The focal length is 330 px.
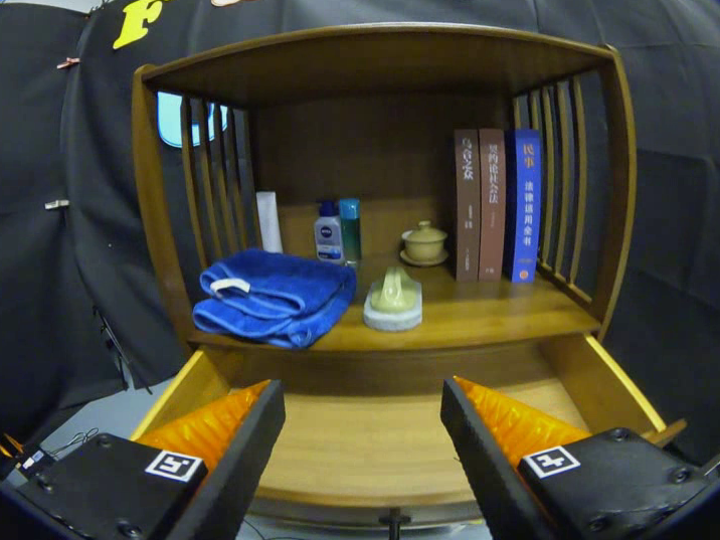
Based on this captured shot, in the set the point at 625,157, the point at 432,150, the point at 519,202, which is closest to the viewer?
the point at 625,157

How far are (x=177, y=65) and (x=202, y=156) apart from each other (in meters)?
0.188

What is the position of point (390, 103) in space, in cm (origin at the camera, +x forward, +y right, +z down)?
(55.3, 5.8, -36.6)

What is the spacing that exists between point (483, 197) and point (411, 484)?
1.463ft

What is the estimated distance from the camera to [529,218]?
438 mm

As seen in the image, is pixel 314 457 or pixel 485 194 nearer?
pixel 314 457

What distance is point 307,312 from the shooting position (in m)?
0.373

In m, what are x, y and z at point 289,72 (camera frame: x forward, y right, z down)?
(0.348, -0.094, -0.292)

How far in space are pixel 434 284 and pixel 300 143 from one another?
0.402m

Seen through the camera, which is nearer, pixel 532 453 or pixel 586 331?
pixel 532 453

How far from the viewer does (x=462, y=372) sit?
1.476ft

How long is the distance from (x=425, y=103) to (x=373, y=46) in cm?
31.3

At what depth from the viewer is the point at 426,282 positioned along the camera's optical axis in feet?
1.704

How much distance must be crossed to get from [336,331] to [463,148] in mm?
337

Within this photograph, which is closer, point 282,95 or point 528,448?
point 528,448

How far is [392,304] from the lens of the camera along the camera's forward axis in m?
0.382

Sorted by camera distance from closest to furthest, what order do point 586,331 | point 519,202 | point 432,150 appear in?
point 586,331, point 519,202, point 432,150

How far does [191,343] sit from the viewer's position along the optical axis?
0.374m

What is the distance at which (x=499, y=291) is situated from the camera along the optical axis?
45.8cm

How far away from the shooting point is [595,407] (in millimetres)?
287

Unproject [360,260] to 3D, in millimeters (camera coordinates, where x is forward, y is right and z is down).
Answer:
(624, 1, -20)

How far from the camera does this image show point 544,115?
0.398 m

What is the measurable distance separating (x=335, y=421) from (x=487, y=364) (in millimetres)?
245
